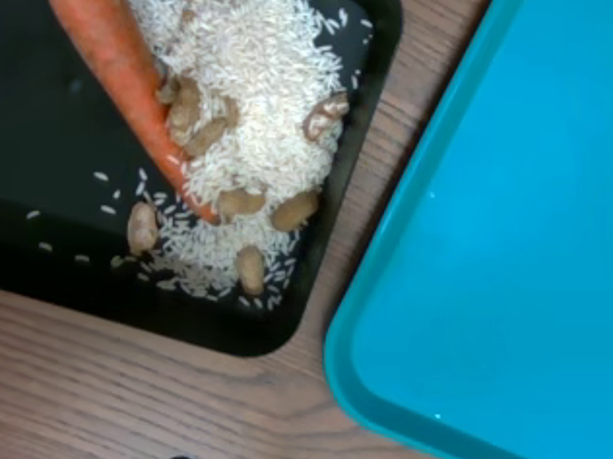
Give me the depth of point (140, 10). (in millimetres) 314mm.
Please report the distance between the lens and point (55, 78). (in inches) 12.7in.
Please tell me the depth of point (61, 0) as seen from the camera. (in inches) 11.6in.
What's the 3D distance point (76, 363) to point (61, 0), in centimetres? 17.3cm.
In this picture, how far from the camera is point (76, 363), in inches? 13.6in.
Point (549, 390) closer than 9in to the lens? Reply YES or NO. NO.
